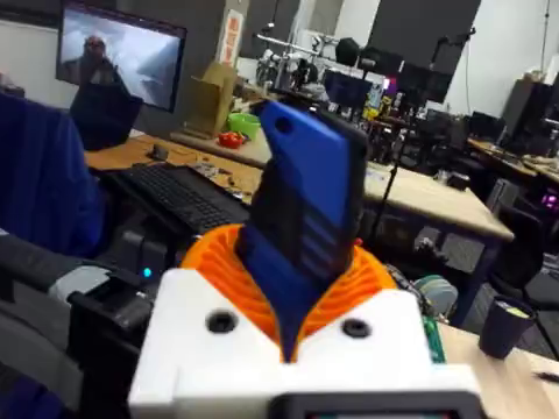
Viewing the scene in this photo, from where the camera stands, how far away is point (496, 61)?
18.798 feet

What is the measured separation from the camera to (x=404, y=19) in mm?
5073

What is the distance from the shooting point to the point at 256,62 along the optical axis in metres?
4.95

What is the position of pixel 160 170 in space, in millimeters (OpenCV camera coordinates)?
(-342, -112, 1216)

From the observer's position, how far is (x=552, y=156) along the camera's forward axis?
4.57 metres

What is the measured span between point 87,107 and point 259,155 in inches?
33.03

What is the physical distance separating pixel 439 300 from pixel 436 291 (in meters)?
0.03

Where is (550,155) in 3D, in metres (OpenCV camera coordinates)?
(2.914, -0.585, 4.608)

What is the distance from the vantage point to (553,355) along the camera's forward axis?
2409 millimetres

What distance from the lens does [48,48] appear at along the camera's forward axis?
228.8cm

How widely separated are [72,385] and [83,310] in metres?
0.08

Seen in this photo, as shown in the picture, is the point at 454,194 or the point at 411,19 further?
the point at 411,19

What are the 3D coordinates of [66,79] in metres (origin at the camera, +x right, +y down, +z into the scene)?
(-0.973, -0.596, 1.931)

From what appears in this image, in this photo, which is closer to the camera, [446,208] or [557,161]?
[446,208]

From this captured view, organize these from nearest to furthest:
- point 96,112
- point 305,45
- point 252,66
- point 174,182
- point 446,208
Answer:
point 174,182 < point 96,112 < point 446,208 < point 252,66 < point 305,45

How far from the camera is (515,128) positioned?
519.7 centimetres

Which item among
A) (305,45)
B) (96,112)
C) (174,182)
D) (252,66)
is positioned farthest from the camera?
(305,45)

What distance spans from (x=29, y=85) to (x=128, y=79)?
0.78 meters

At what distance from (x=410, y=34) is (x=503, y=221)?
3.53 m

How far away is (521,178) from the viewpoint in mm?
4251

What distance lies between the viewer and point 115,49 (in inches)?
71.10

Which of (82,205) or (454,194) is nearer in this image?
(82,205)

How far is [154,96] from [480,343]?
1.54 m
